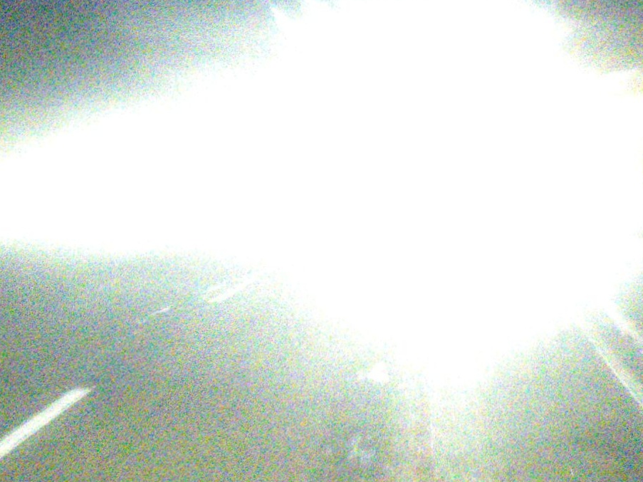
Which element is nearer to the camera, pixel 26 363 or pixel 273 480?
pixel 273 480

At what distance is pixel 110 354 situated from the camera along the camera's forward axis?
17.2m

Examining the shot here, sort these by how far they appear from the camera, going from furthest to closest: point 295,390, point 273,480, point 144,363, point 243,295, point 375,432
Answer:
point 243,295
point 144,363
point 295,390
point 375,432
point 273,480

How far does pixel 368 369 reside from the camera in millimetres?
16494

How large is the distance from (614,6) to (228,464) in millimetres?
51282

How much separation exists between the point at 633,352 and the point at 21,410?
18.9 ft

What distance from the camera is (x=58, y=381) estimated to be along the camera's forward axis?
1542 centimetres

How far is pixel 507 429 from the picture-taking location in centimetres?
1315

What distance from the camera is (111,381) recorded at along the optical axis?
15.4 m

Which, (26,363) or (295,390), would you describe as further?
(26,363)

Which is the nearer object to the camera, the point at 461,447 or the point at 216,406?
the point at 461,447

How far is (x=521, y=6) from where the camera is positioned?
6191 cm

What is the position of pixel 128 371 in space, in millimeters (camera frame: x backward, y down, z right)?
(-15922, 840, -1249)

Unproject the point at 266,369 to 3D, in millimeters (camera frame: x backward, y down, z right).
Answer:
(-15923, 833, -355)

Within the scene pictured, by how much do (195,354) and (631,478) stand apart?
650 centimetres

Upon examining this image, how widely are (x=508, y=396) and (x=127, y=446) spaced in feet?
11.3

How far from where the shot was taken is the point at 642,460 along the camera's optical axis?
1193 cm

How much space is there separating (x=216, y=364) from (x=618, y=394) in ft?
11.7

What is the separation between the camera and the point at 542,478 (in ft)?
36.3

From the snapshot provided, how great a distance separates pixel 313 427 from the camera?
13037 mm

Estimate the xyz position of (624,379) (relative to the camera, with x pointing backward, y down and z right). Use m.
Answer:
(-16.04, 0.90, 1.99)

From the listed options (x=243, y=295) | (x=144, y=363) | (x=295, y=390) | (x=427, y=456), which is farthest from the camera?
(x=243, y=295)

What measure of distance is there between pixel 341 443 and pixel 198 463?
4.20 ft
